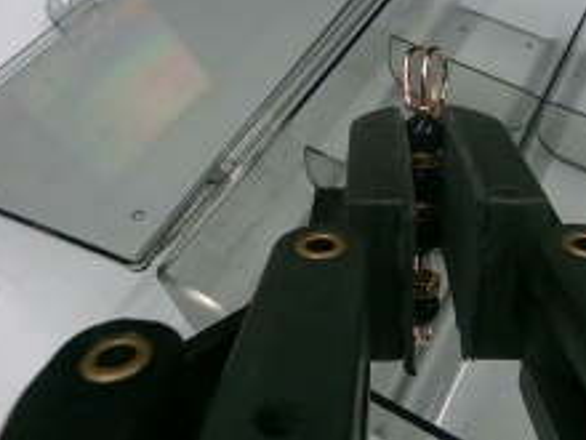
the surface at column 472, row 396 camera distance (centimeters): 16
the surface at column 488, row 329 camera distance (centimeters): 9
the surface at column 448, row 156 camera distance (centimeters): 10
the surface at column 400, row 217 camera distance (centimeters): 8
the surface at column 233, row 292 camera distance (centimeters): 18
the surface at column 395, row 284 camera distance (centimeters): 9
